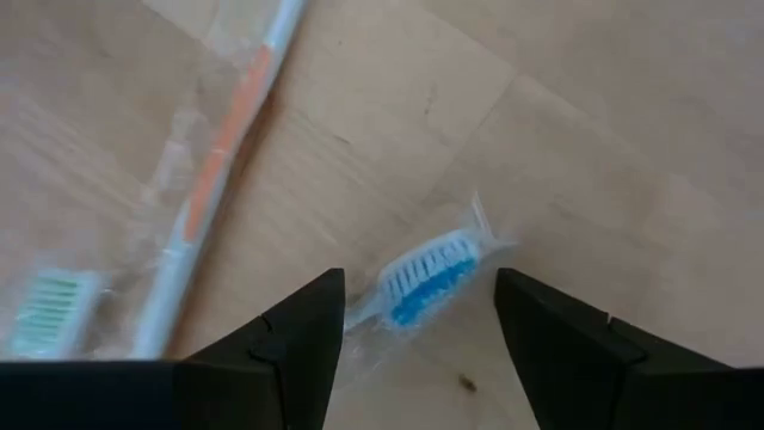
**Fingers closer to the blue-bristled toothbrush at <420, 278> or the orange-handled toothbrush at <221, 142>?**
blue-bristled toothbrush

